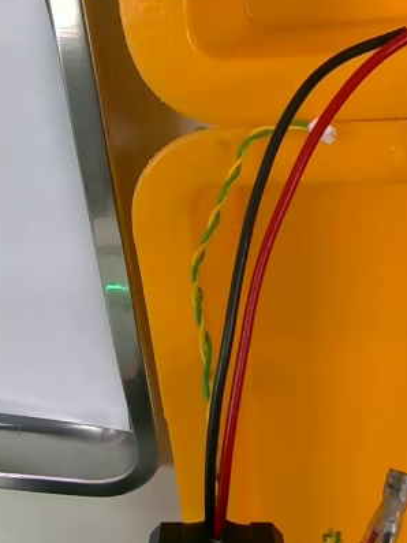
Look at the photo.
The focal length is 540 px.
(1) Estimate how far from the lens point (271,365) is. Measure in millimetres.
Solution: 239 millimetres
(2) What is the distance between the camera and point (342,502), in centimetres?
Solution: 26.5 centimetres
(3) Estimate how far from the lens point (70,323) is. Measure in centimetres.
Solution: 25.0 centimetres
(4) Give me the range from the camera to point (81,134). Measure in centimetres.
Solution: 18.1 centimetres
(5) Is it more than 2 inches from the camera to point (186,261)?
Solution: yes
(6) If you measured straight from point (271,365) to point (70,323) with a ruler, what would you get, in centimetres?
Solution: 9.4 centimetres
